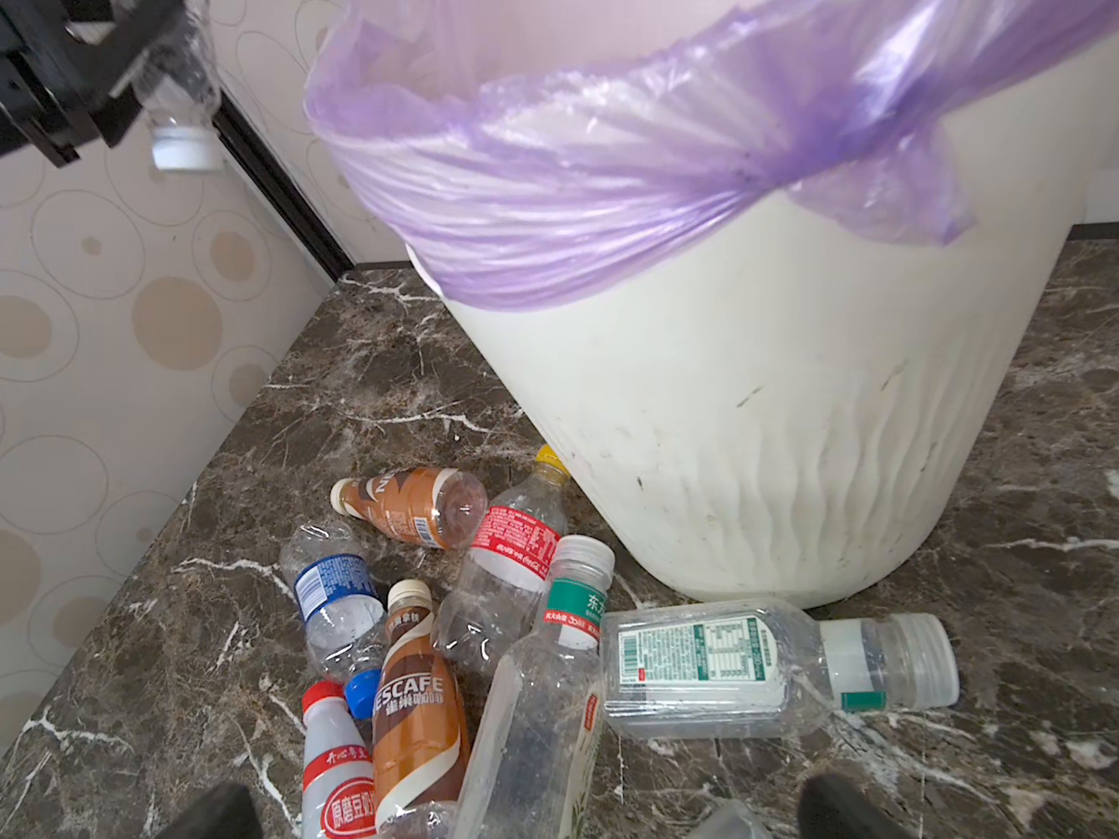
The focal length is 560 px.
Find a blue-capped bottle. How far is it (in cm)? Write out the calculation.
Position in the image: (325, 567)
Edge pixels: (306, 630), (382, 606)
Span in pixels = √((382 - 306)² + (630 - 606)²) = 80 px
Physical span ≈ 5.6 cm
Depth = focal length · physical span / span in pixels = 560 · 5.6 / 80 = 39.2 cm
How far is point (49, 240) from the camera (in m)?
0.591
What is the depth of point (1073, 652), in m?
0.268
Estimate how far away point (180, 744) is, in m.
0.477
